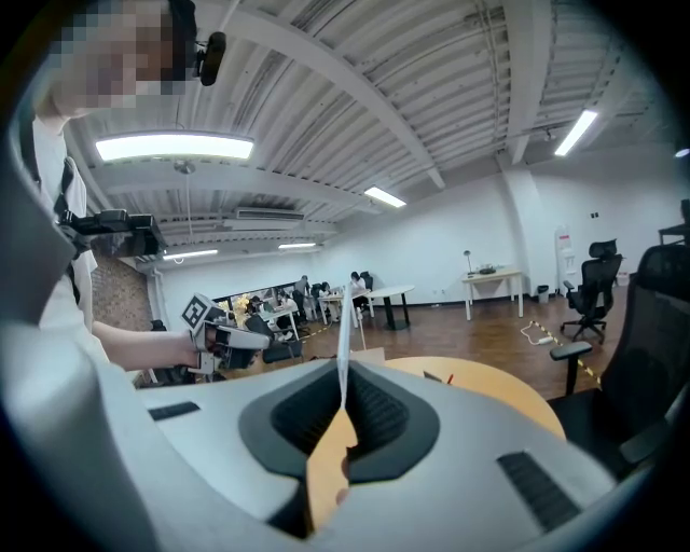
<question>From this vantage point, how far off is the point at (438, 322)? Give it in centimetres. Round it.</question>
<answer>Close to 278 centimetres.</answer>
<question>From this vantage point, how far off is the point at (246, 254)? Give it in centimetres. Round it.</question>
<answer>Close to 456 centimetres.</answer>
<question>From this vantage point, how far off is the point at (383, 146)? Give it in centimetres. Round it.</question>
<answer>Close to 205 centimetres.</answer>
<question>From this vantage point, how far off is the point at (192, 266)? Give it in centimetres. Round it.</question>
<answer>Close to 384 centimetres.</answer>
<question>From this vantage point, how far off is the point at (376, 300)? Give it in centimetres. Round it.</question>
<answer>Close to 494 centimetres.</answer>
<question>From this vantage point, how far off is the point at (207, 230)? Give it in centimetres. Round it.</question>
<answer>Close to 261 centimetres.</answer>
